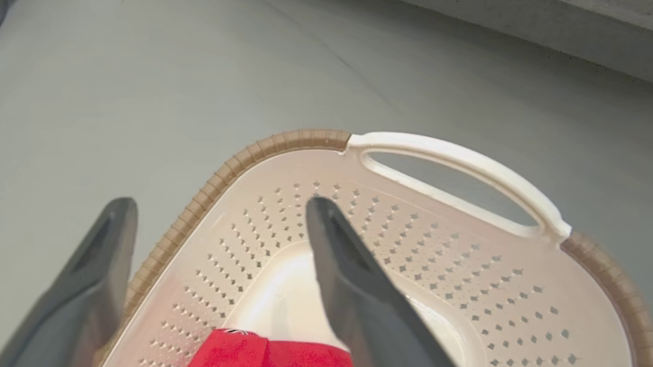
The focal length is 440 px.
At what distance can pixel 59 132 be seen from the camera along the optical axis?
441 mm

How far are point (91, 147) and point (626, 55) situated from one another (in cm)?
47.1

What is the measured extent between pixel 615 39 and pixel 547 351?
8.84 inches

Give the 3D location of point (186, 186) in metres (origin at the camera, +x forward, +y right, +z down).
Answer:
(0.417, -0.136, 0.003)

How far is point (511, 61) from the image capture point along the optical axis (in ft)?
1.523

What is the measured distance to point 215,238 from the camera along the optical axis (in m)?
0.268

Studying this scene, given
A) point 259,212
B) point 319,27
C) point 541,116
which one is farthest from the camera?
point 319,27

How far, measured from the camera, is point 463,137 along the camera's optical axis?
43.8cm

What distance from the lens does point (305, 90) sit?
46.6 cm

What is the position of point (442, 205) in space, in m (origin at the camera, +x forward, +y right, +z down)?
(0.263, 0.063, 0.012)

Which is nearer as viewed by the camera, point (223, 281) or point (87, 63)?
point (223, 281)

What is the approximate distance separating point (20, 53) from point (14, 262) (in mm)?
276

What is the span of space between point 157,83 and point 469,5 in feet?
1.033

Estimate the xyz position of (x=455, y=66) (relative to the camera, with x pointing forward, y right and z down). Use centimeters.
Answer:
(46.9, 12.5, -11.7)

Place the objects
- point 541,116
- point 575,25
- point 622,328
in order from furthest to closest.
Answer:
1. point 541,116
2. point 575,25
3. point 622,328

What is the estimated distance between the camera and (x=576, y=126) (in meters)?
0.432

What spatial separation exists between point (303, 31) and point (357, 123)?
135 millimetres

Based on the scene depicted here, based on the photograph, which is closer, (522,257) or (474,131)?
(522,257)

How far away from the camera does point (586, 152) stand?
1.385ft

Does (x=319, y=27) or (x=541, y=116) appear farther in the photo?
(x=319, y=27)

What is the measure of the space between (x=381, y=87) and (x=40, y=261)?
38.0 centimetres

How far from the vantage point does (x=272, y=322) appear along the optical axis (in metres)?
0.351

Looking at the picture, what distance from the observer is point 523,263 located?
260 millimetres
